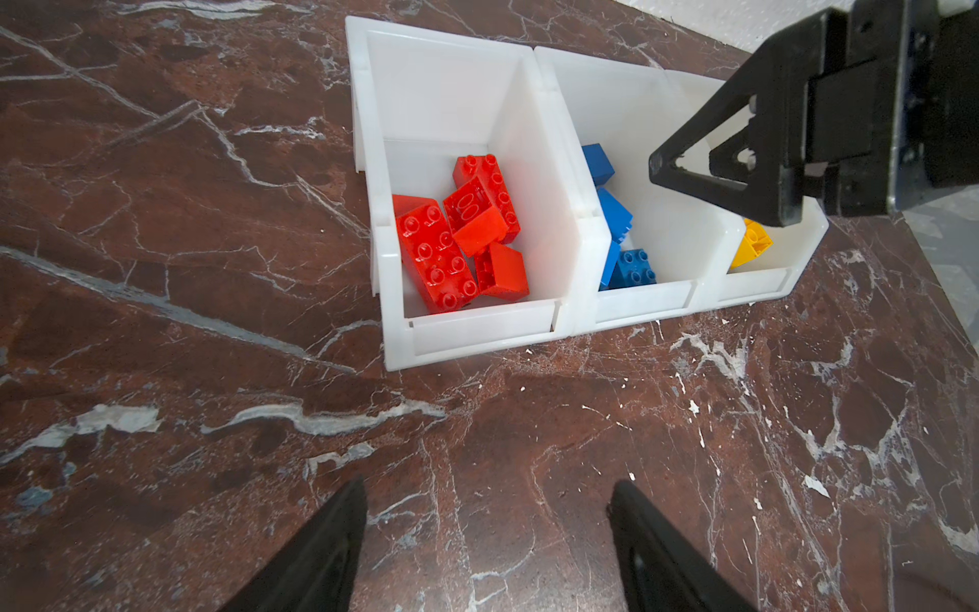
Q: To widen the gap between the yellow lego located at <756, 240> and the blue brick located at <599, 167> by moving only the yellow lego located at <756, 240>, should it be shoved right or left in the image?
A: Right
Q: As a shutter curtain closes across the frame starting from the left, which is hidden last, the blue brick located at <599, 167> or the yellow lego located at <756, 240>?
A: The yellow lego
